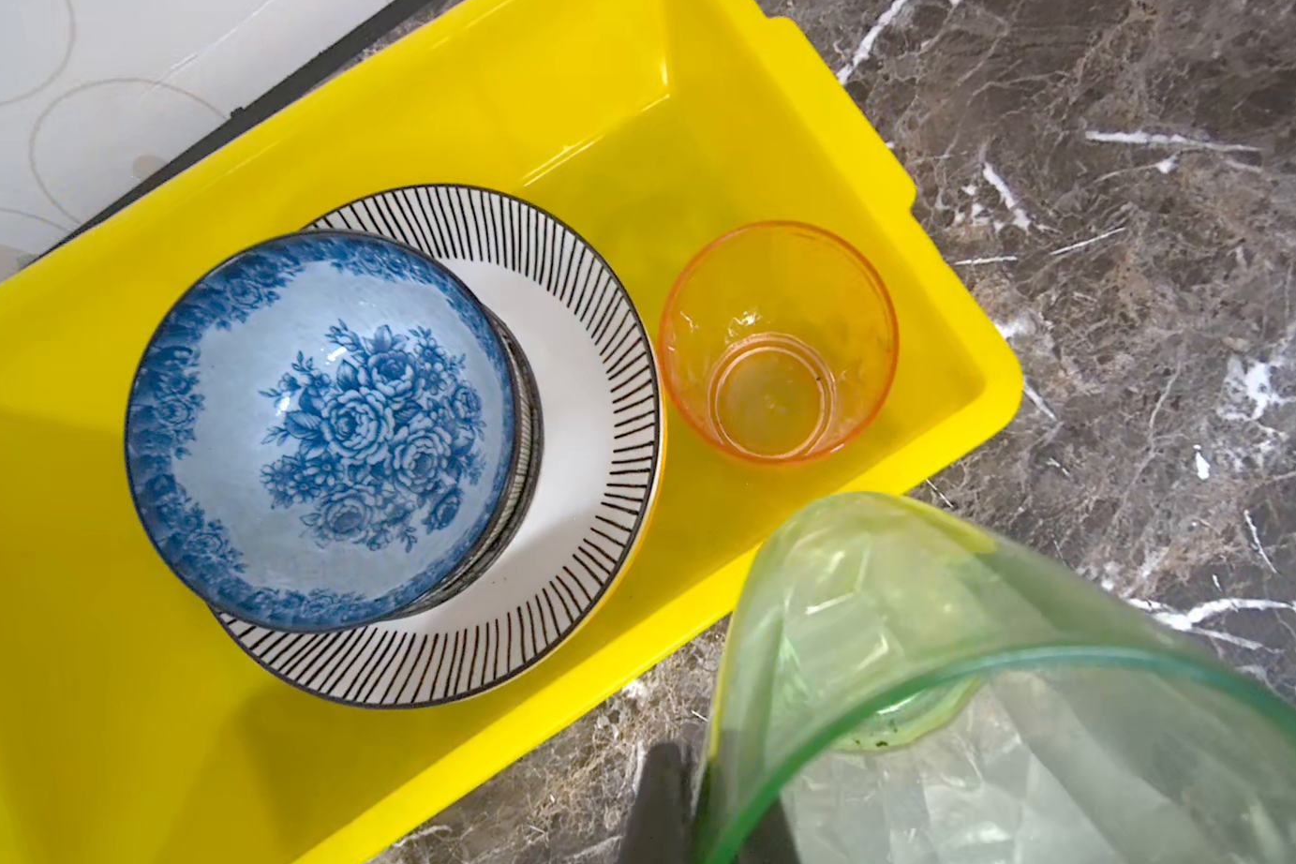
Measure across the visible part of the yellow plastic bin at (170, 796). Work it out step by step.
Physical size ≈ 24.1 cm
Opposite edges: (208, 158), (555, 730)
Size in pixels = √((555 - 208)² + (730 - 158)²) = 669 px
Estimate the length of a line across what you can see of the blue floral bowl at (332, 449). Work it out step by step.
Physical size ≈ 11.6 cm
Opposite edges: (284, 236), (376, 620)
Size in pixels = √((376 - 284)² + (620 - 236)²) = 395 px
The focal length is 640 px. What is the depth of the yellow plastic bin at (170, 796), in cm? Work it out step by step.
Distance from the camera = focal length × physical size / size in pixels = 640 × 24.1 / 669 = 23.1 cm
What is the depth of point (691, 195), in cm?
33.3
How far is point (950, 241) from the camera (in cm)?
32.5
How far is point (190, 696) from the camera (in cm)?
28.1
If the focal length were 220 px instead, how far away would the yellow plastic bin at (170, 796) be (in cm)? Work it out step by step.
Distance from the camera = focal length × physical size / size in pixels = 220 × 24.1 / 669 = 7.9 cm
